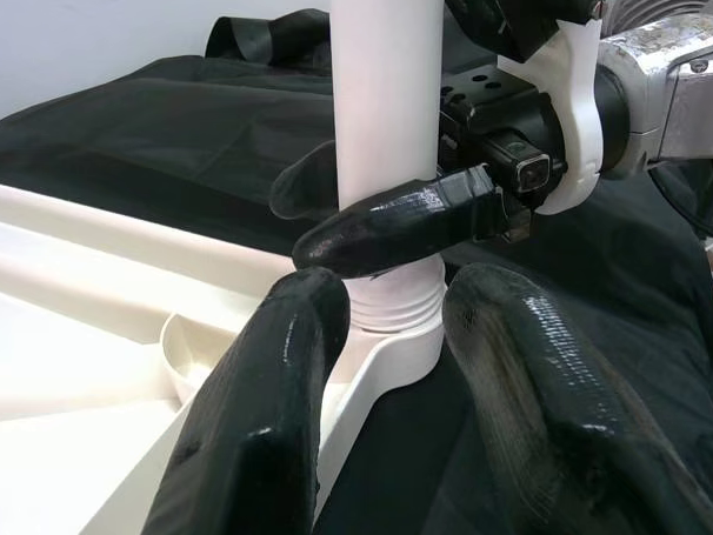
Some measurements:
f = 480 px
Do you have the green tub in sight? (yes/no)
No

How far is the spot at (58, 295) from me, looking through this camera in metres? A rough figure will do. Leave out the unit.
0.25

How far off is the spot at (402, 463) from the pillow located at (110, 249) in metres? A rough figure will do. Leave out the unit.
Not visible

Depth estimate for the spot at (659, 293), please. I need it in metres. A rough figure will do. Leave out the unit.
0.27

